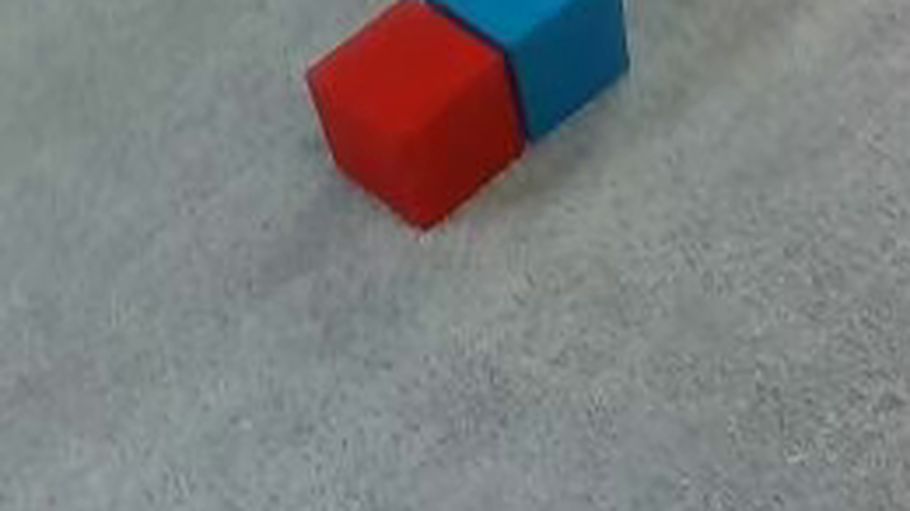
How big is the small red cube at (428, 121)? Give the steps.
Physical size: about 5.2 cm
Edge pixels: (359, 34), (481, 187)
Apparent size = sqrt((481 - 359)^2 + (187 - 34)^2) = 196 px
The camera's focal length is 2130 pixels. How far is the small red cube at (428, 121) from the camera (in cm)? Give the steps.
Depth = focal length * physical size / apparent size = 2130 * 5.2 / 196 = 56.5 cm
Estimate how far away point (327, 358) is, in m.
0.547
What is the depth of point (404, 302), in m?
0.554
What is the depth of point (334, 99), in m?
0.553
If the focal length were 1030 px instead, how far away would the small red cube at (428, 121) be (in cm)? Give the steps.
Depth = focal length * physical size / apparent size = 1030 * 5.2 / 196 = 27.3 cm
